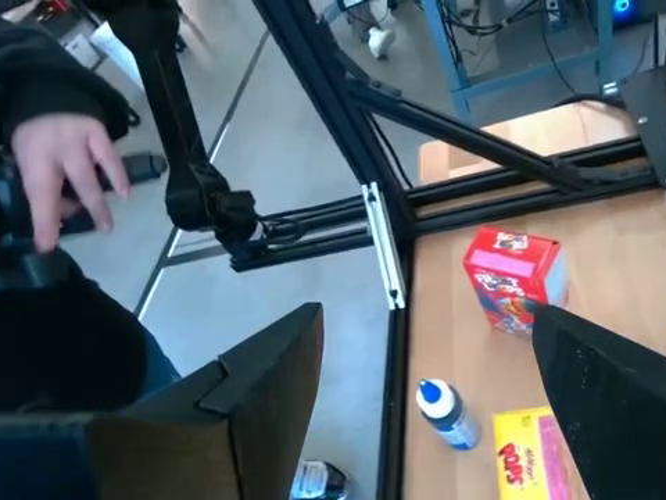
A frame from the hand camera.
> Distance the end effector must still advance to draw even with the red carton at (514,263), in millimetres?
248 millimetres
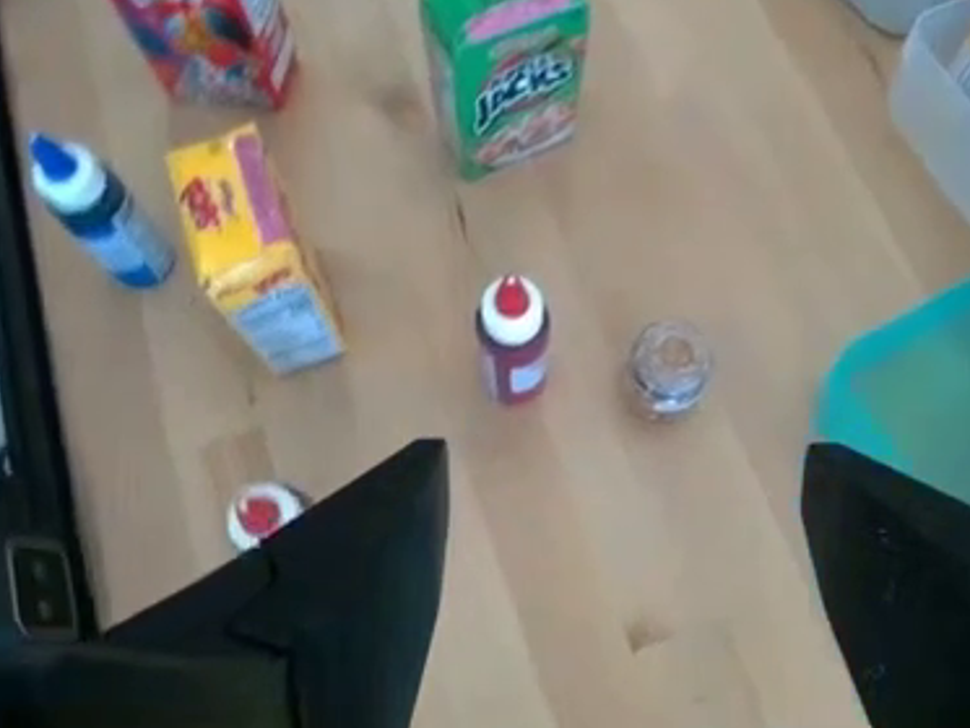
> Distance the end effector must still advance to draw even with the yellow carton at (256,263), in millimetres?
237 millimetres
